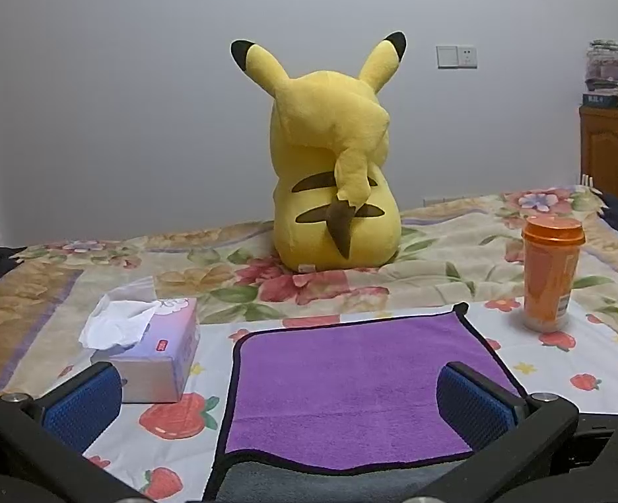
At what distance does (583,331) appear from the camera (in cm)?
55.8

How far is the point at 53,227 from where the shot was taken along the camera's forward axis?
72.31 inches

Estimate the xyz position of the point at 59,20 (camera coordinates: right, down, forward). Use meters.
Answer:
(-0.963, -0.909, 1.587)

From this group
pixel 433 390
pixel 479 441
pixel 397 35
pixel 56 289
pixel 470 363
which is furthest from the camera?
pixel 397 35

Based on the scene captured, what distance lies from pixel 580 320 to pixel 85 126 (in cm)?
178.2

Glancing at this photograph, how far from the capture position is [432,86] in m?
1.81

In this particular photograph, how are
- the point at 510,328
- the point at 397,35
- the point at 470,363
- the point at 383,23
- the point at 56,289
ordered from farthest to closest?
the point at 383,23
the point at 397,35
the point at 56,289
the point at 510,328
the point at 470,363

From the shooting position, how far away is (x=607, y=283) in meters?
0.71

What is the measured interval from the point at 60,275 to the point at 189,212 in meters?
1.03

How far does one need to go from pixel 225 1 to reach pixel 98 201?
92.5 cm

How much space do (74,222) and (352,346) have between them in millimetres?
1634

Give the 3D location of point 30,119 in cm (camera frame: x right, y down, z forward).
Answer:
(-111.4, -53.5, 169.4)

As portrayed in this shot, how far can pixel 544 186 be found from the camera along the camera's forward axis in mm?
1962

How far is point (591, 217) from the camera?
1.03 metres

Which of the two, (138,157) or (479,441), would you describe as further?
(138,157)

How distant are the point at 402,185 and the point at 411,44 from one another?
56.1 cm

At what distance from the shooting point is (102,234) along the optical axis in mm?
1868

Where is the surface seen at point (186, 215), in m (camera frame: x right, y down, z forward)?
(-0.478, -0.140, 1.879)

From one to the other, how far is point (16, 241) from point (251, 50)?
4.907 feet

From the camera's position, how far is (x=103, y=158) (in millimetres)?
1779

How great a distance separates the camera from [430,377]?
0.49m
